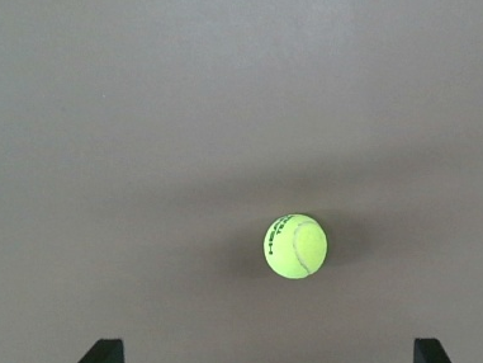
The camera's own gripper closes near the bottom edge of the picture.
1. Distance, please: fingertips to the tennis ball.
About 32.3 cm.
